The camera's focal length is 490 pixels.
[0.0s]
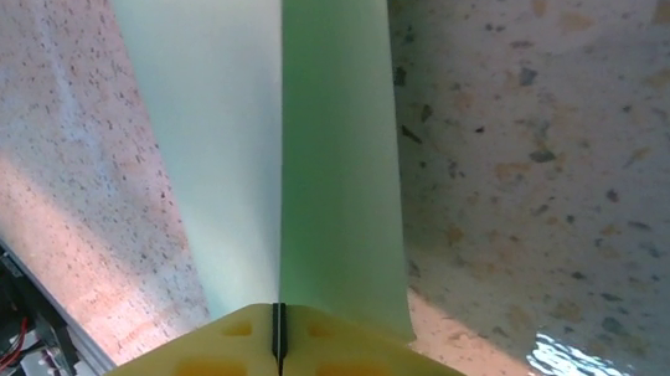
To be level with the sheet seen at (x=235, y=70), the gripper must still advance 3.0 cm.
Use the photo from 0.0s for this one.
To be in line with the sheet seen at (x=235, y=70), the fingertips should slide 1.0 cm to the left.
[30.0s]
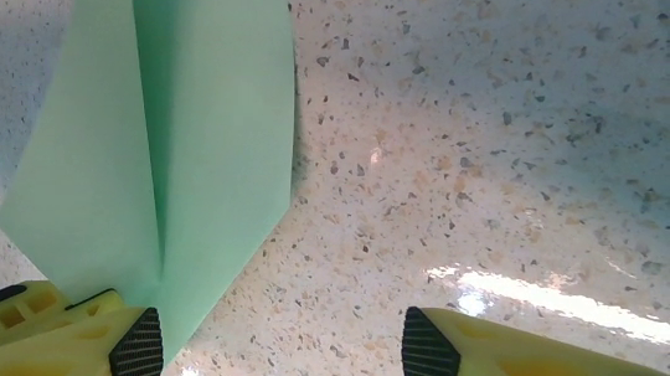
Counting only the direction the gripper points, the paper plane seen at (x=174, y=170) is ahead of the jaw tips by 12.1 cm.
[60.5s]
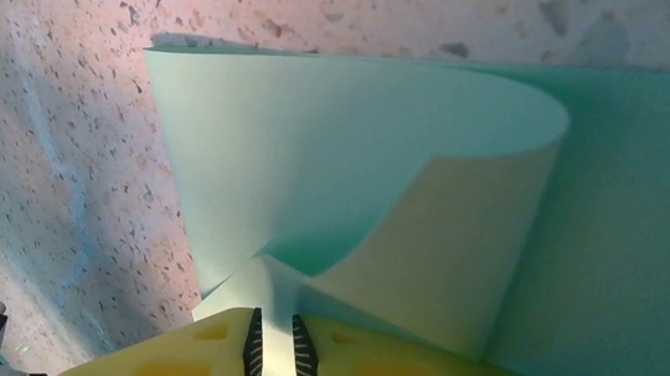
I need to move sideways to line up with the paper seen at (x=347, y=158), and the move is 0.9 cm to the right.
